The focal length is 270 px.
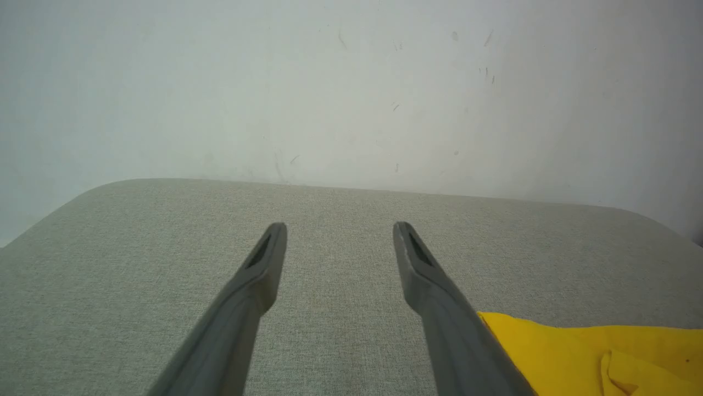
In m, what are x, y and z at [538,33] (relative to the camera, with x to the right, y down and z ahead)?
(0.352, -0.294, 0.491)

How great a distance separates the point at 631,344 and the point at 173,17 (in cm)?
74.5

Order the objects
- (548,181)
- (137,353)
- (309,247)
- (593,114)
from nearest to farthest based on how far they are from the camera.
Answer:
(137,353)
(309,247)
(593,114)
(548,181)

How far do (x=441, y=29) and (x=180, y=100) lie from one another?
1.682 feet

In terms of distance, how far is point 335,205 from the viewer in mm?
413

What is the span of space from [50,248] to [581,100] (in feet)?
2.98

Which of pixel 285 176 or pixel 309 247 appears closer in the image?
pixel 309 247

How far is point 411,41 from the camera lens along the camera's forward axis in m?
0.49

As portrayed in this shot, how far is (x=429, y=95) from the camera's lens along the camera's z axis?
0.54 m

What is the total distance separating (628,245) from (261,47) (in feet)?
2.19

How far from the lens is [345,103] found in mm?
543

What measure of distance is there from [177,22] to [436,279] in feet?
1.96

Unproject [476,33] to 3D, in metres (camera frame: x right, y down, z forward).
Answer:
(0.233, -0.288, 0.488)

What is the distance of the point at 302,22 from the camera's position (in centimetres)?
47.0

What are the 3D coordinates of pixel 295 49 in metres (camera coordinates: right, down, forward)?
(-0.098, -0.256, 0.491)

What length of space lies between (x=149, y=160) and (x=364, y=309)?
1.953 ft

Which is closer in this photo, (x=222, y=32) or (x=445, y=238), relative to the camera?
(x=445, y=238)

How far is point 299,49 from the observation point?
0.49 m

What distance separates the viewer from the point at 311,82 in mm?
521

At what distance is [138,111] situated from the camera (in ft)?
1.76

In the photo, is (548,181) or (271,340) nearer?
(271,340)

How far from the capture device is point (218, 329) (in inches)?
2.43

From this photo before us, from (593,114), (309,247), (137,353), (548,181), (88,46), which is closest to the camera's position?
(137,353)
